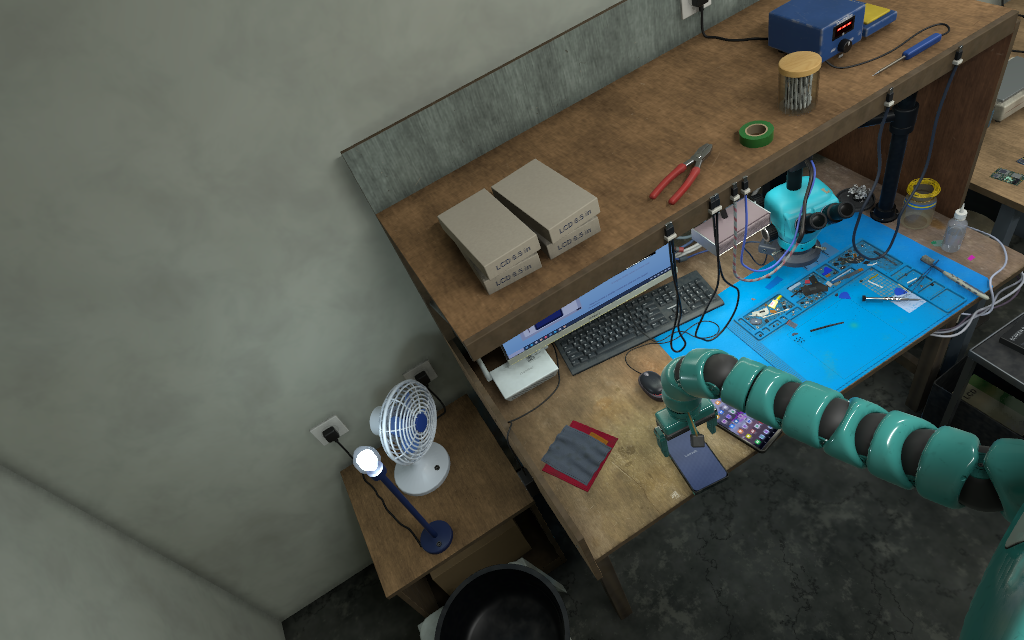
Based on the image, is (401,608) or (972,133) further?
(401,608)

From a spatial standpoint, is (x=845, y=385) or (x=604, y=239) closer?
(x=604, y=239)

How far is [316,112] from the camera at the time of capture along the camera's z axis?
127.4 centimetres

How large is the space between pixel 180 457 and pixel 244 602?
2.406ft

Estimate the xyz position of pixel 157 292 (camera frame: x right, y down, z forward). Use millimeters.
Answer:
(-754, -58, 1336)

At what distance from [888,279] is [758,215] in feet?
1.432

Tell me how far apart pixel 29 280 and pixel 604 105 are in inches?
48.49

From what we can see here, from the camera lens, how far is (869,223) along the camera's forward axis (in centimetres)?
169.4

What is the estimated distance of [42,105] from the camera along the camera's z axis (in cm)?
105.9

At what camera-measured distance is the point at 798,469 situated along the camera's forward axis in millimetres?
2083

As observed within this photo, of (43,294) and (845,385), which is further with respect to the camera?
(845,385)

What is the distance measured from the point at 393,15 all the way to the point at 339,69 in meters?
0.150

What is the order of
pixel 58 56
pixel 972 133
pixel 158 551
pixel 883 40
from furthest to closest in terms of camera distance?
pixel 158 551
pixel 972 133
pixel 883 40
pixel 58 56

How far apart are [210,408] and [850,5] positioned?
5.566ft

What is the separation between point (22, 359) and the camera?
128.6 cm

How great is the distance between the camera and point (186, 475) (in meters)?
1.656

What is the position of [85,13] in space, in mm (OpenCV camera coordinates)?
(-689, -495, 1016)

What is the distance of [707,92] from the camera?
135.6cm

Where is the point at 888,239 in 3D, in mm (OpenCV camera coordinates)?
(983, -210, 1642)

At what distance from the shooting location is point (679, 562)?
1995 millimetres

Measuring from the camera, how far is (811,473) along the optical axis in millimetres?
2063

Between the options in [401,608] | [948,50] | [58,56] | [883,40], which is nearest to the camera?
[58,56]

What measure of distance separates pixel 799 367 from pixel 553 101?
2.762 feet
